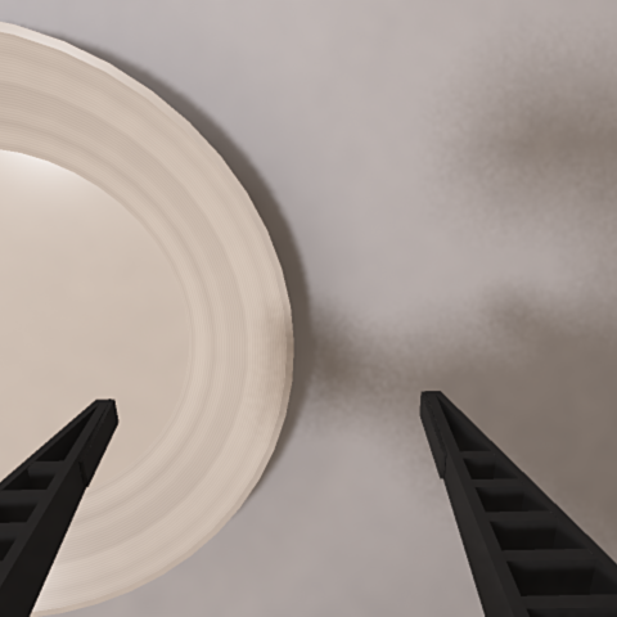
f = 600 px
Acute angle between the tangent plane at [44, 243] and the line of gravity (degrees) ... 90°
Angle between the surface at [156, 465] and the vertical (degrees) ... 63°
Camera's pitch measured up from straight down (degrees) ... 19°
